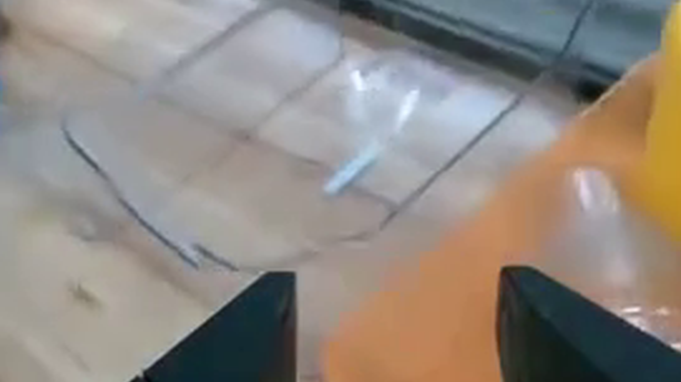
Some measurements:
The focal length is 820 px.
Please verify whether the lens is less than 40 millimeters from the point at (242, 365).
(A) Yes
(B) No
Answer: B
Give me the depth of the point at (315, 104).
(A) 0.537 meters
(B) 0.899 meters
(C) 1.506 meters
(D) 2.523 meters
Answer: A
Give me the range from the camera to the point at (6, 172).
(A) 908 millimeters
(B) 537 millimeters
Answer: B
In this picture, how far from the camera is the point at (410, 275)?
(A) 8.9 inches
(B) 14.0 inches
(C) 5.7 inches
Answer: B
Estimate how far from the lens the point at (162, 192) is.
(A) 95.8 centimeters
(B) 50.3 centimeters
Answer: B
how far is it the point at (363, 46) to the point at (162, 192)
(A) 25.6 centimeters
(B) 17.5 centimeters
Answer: B
